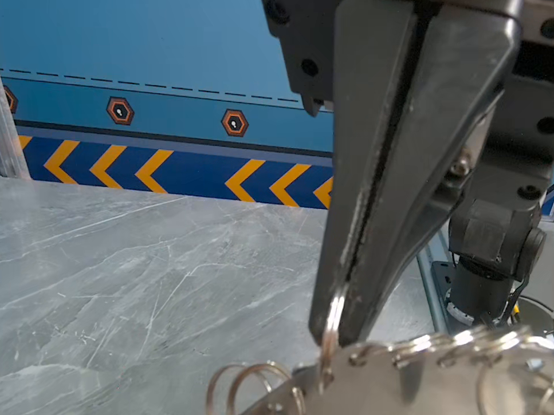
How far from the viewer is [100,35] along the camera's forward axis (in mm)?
714

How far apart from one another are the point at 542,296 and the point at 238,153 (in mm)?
536

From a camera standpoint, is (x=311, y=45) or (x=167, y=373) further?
(x=167, y=373)

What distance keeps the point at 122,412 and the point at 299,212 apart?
394 mm

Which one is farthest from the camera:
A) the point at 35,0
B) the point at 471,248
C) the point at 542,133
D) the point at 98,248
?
the point at 35,0

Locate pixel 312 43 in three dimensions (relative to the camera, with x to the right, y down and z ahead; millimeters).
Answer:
(12, -46, 123)

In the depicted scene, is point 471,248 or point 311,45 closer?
point 311,45

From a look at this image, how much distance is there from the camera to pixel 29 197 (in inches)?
26.85

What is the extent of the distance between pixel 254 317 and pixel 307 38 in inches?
13.31

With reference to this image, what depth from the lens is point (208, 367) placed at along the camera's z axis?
0.359 m

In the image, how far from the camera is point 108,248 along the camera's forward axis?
1.793 feet

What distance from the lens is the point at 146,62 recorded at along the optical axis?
71.3 cm

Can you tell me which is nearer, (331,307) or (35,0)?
(331,307)

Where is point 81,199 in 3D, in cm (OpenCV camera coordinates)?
(-29.3, -0.5, 67.9)

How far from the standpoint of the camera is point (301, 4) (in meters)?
0.114

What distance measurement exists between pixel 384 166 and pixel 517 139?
0.061m

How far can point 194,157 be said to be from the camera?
750mm

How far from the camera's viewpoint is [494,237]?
320 millimetres

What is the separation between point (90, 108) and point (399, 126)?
0.760 m

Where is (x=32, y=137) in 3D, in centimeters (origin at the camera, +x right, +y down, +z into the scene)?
(-41.4, -10.7, 79.9)

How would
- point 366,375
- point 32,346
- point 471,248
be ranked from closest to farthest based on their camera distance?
point 366,375 < point 471,248 < point 32,346

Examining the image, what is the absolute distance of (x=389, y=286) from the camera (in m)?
0.096

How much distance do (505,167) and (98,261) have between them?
1.634 feet
